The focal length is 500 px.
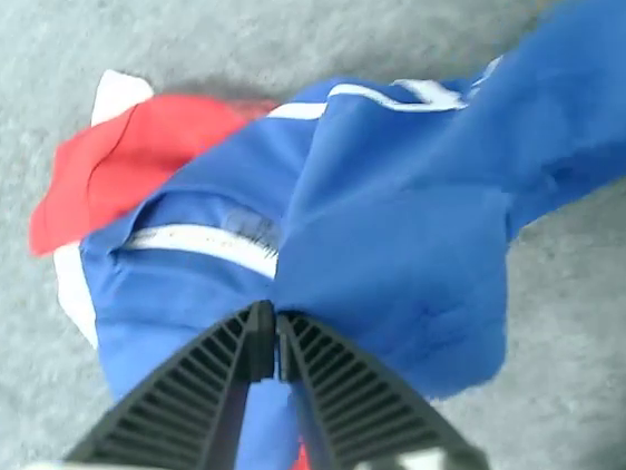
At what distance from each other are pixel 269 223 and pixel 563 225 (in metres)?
0.149

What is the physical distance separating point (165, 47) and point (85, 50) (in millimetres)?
65

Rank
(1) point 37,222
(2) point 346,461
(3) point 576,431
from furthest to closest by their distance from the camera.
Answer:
(1) point 37,222, (3) point 576,431, (2) point 346,461

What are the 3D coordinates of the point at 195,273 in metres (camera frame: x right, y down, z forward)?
(-0.055, 0.018, 0.232)

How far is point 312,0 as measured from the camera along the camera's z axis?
11.55 inches

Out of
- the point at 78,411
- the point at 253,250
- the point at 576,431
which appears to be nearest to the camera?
the point at 253,250

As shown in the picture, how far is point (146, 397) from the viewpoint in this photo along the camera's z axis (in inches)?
3.69

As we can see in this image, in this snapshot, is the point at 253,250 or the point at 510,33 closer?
the point at 253,250

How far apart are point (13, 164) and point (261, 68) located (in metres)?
0.205

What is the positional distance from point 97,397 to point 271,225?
0.696ft

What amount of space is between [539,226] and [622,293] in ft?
0.162

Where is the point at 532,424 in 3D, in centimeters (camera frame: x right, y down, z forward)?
(11.3, 9.8, 26.4)

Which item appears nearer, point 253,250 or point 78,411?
point 253,250

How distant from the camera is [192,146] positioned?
27.7 centimetres

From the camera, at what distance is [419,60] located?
0.907ft

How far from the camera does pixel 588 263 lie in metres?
0.255

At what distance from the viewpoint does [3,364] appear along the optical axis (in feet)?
1.233

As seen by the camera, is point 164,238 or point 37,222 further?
point 37,222

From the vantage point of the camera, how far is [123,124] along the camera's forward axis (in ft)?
0.943

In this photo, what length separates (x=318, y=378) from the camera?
0.333 ft

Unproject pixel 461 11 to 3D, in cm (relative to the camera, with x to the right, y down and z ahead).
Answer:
(7.9, -11.9, 26.9)

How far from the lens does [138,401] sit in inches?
3.61

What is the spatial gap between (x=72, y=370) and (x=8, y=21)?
260mm
